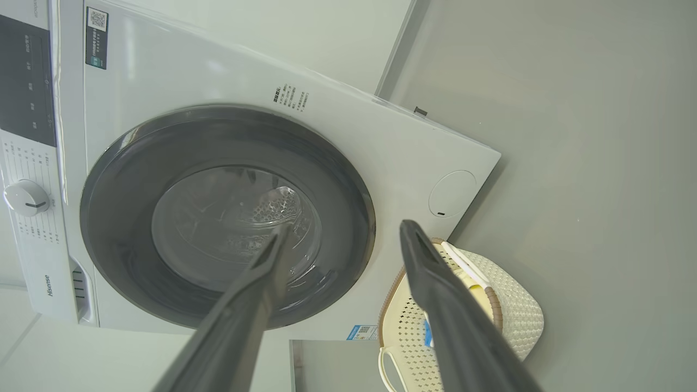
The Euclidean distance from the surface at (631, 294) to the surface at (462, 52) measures 70.3 cm.
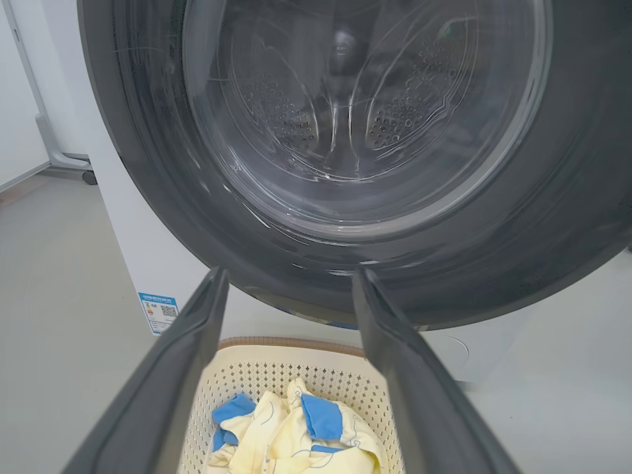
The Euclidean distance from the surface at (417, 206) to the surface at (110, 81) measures 33.6 cm.
